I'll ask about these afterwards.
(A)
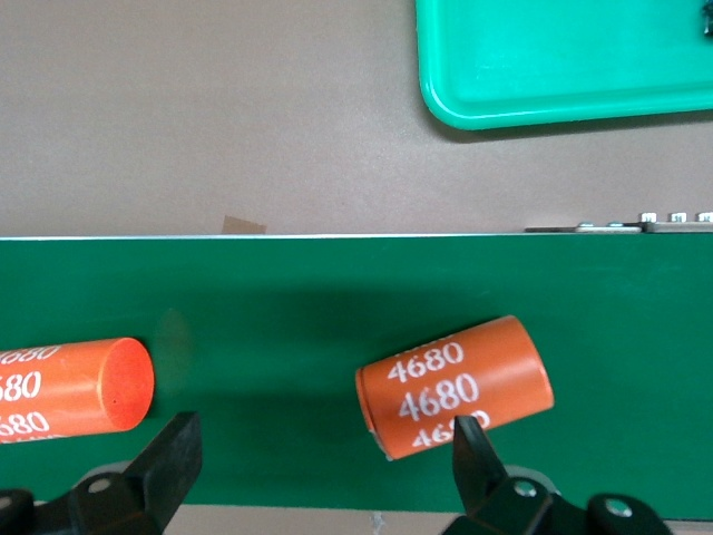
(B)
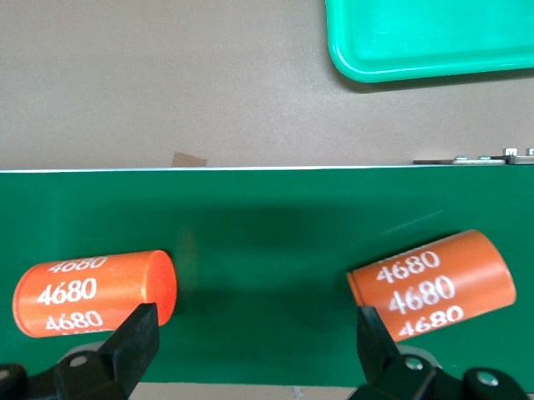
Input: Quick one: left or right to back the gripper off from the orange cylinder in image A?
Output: Left.
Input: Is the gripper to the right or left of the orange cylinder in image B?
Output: Left.
